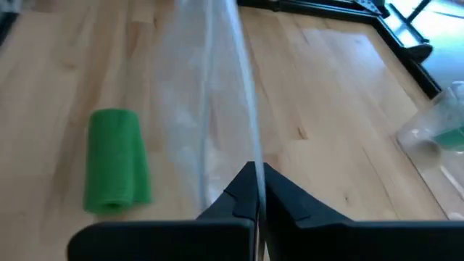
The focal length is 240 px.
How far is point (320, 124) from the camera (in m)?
0.361
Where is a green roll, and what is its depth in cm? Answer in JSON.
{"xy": [118, 189], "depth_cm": 20.9}
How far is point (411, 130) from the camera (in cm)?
37.0
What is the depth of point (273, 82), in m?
0.391
